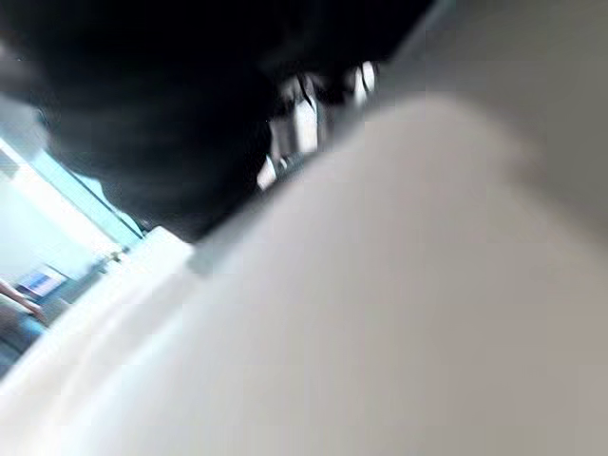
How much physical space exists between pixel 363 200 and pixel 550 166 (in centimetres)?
3.5

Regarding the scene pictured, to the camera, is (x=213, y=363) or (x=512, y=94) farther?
(x=213, y=363)

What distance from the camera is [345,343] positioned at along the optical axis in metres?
0.057

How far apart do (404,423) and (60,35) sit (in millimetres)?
96

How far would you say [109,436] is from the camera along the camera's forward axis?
0.085 m

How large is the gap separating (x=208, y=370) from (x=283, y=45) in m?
0.078

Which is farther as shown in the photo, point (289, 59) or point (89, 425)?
point (89, 425)

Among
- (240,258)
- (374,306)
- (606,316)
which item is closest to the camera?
(606,316)

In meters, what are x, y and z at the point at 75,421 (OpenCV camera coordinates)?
(-0.072, 0.060, 0.101)

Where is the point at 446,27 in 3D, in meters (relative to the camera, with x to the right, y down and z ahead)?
(0.037, -0.051, 0.072)

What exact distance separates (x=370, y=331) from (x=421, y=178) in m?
0.034

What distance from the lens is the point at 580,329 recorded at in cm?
3.8

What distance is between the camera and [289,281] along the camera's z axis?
2.87 inches

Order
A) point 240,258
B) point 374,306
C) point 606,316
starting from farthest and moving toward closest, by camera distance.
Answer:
point 240,258
point 374,306
point 606,316

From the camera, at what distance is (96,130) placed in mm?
75

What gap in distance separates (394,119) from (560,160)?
3.1 cm

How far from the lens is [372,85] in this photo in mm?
89

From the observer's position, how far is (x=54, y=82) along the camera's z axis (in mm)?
67

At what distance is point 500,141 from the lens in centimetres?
4.6

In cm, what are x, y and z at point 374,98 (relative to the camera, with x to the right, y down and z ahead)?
(2.2, -3.8, 7.9)

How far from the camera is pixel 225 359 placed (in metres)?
0.074

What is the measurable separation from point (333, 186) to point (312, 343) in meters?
0.041

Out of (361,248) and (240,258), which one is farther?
(240,258)
